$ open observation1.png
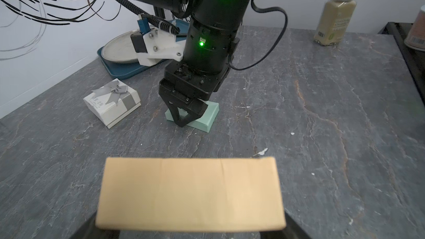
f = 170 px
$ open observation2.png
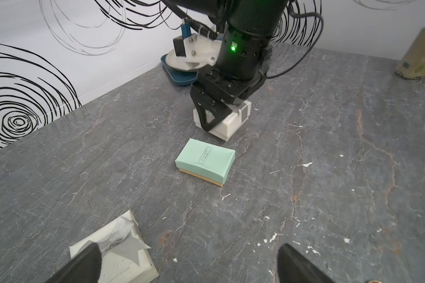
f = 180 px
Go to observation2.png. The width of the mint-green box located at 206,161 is 2.1 in.
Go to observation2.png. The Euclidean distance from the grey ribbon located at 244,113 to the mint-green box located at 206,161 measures 4.6 in.
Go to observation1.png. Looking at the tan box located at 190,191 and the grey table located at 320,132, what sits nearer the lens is the tan box.
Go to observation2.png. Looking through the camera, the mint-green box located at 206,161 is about 10.7 in away.
